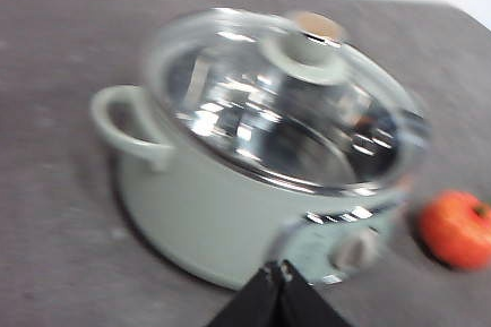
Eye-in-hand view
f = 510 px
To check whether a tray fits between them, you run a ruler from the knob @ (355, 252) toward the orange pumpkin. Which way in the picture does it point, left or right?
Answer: right
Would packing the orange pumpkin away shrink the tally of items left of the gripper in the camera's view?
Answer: no
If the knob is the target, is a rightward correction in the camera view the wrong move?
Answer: no
